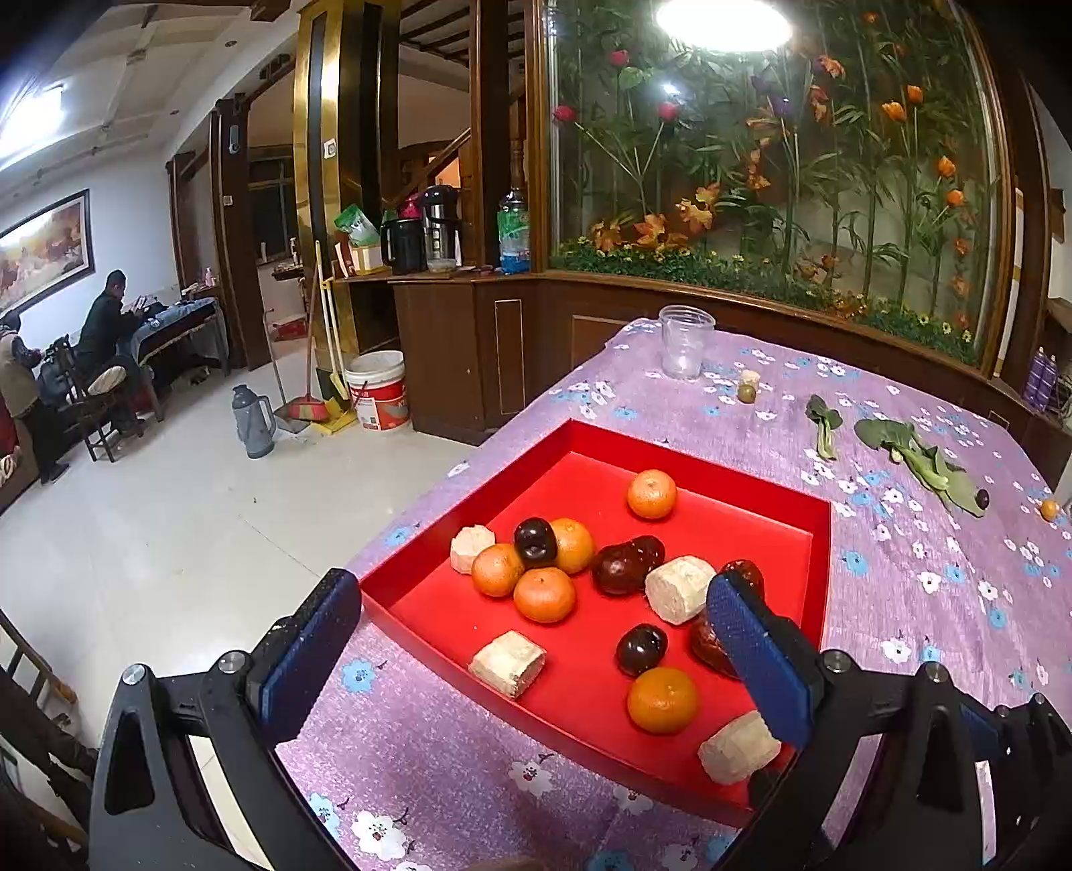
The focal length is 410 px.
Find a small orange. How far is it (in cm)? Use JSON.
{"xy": [653, 491], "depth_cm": 28.4}
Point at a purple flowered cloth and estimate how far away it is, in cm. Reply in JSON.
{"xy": [419, 781], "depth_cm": 13.7}
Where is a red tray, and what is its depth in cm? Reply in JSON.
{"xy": [727, 515], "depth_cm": 29.7}
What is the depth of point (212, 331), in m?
2.739
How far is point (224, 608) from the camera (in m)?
1.006
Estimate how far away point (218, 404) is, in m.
2.350
